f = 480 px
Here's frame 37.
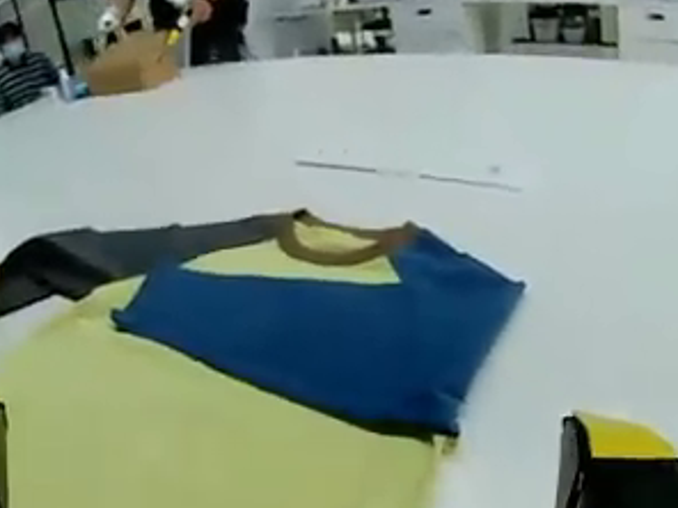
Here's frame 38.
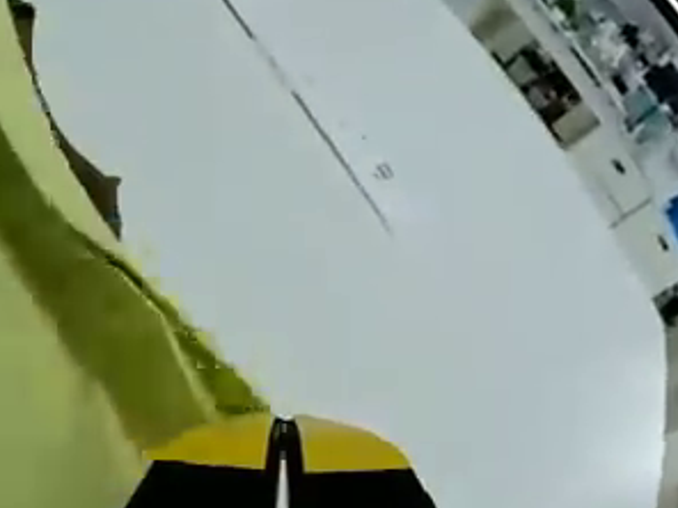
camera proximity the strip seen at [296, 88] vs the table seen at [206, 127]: The table
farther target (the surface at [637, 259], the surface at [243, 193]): The surface at [637, 259]
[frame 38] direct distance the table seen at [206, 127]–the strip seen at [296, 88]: 10 centimetres
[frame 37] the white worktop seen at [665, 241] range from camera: 37 centimetres
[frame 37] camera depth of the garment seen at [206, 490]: 25 centimetres
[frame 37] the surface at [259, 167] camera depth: 63 centimetres
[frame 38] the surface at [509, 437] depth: 29 centimetres
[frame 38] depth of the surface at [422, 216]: 35 centimetres
